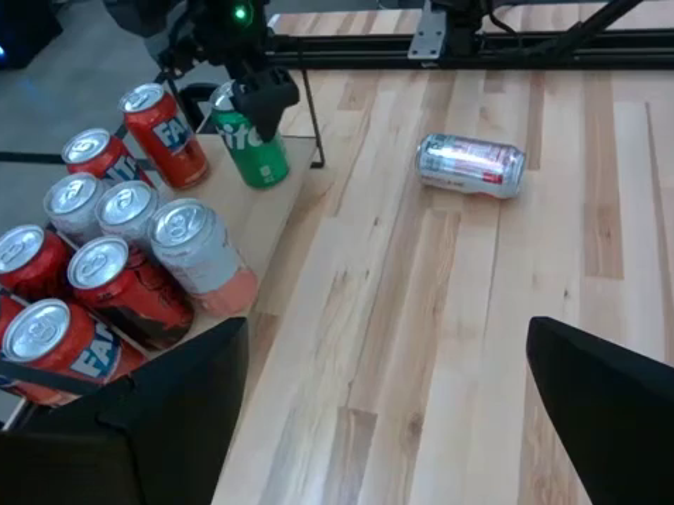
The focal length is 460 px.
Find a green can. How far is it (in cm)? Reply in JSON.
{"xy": [260, 157], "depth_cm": 54.6}
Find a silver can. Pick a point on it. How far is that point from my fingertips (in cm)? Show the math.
Where the fingertips would meet: at (390, 336), depth ≈ 11.0 cm
Silver can: at (75, 195), depth ≈ 44.4 cm
Forward = object depth - fingertip depth = 44.4 - 11.0 = 33.4 cm
Right of the fingertips ≈ -27.7 cm
Down from the fingertips ≈ -7.9 cm
Straight-line distance = sqrt(forward^2 + right^2 + down^2) = sqrt(33.4^2 + (-27.7)^2 + (-7.9)^2) = 44.1 cm
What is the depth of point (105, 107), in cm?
229.7
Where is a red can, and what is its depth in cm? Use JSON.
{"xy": [124, 287], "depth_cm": 38.5}
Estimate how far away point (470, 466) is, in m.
0.403
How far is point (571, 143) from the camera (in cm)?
59.8
